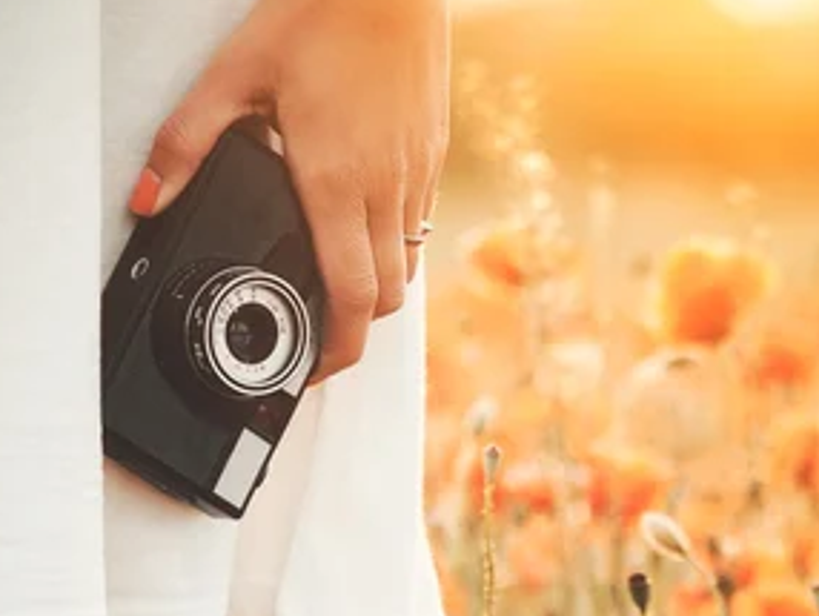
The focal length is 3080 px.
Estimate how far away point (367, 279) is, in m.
1.013
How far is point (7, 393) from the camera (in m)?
0.946
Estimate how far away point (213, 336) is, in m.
0.993
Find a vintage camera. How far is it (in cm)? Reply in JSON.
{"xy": [210, 330], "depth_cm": 99.2}
